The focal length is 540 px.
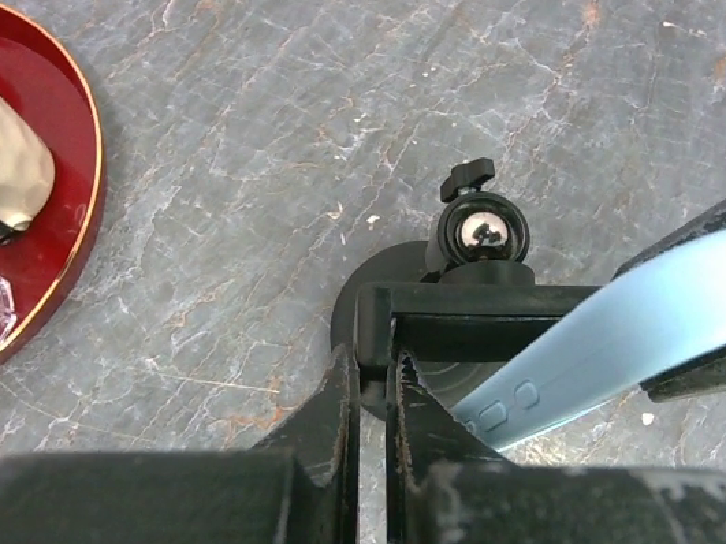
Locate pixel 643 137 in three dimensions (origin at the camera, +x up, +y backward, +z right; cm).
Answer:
(9.2, -36.0, 19.1)

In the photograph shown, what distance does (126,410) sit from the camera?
0.313 metres

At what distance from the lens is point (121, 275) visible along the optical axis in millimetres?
341

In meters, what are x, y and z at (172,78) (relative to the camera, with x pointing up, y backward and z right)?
(0.137, -0.387, -0.134)

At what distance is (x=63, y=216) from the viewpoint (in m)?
0.349

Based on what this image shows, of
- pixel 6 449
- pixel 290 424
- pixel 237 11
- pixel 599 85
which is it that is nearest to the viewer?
pixel 290 424

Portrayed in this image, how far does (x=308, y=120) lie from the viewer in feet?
1.221

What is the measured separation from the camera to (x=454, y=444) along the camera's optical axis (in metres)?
0.080

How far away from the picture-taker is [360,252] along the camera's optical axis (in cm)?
34.0

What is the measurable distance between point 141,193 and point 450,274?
10.86 inches

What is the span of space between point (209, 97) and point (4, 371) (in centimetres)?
21.8

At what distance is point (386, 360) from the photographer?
12.4cm

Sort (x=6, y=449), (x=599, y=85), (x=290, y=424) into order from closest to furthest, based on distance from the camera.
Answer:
(x=290, y=424) < (x=6, y=449) < (x=599, y=85)

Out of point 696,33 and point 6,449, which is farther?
point 696,33

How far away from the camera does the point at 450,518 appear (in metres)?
0.032

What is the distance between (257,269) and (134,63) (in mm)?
185

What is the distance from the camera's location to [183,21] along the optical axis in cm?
40.3

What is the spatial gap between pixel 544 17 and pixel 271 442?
15.98 inches

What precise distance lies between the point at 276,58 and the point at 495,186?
181 millimetres

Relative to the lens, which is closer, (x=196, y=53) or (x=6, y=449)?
(x=6, y=449)

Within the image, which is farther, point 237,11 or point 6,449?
point 237,11

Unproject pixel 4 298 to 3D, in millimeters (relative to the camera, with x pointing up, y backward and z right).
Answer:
(-16, -326, -215)

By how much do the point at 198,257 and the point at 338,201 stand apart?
95 mm
